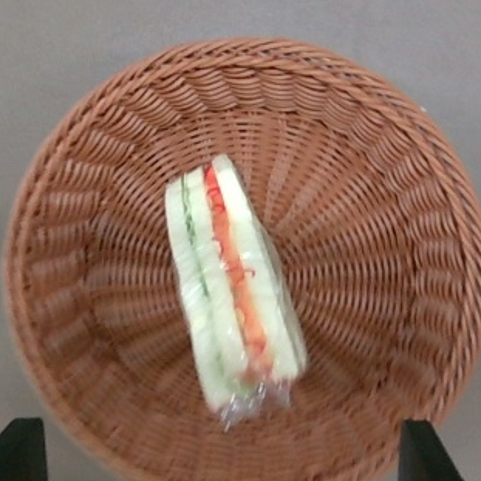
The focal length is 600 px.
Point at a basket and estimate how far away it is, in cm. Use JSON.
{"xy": [392, 214], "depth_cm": 39.3}
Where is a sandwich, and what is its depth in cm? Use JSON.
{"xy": [234, 293], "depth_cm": 31.2}
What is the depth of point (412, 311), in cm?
39.8
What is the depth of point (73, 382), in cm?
38.5
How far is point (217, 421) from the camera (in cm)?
41.4
